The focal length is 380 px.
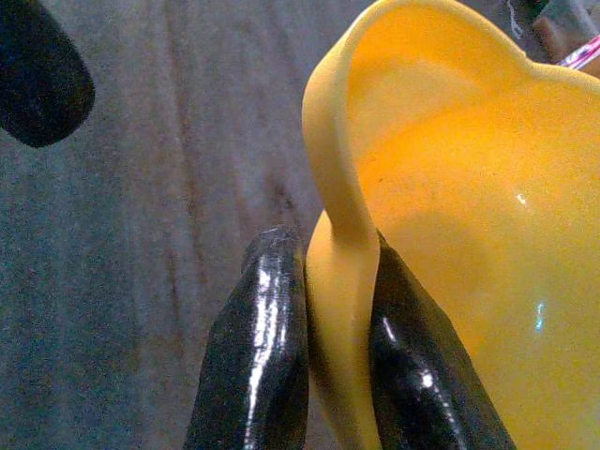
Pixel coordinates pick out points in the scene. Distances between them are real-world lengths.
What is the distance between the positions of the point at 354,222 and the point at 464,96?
7.6cm

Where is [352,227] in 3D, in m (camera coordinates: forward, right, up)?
(0.066, 0.009, -0.001)

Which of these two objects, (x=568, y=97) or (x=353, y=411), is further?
(x=568, y=97)

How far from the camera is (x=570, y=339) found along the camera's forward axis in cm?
13.7

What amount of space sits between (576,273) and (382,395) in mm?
118

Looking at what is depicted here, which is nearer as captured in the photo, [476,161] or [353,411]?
[353,411]

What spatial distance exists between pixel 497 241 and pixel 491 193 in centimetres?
1.8

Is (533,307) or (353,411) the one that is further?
(533,307)

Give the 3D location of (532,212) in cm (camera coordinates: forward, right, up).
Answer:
(13.9, 8.5, 0.3)

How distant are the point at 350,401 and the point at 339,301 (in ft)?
0.057

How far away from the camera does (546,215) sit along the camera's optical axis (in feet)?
0.457

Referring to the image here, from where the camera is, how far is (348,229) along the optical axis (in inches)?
2.65

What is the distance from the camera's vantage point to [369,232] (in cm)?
6.5

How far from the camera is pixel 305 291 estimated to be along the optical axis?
0.249 ft

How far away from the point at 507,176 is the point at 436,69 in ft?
0.178

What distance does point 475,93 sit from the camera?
0.116 metres

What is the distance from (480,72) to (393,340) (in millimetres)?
87

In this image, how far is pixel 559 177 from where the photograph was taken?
136mm

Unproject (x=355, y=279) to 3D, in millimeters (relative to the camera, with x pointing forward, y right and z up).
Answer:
(65, 9, -10)

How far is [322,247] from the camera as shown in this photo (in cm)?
7.5

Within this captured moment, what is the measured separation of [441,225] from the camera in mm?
129
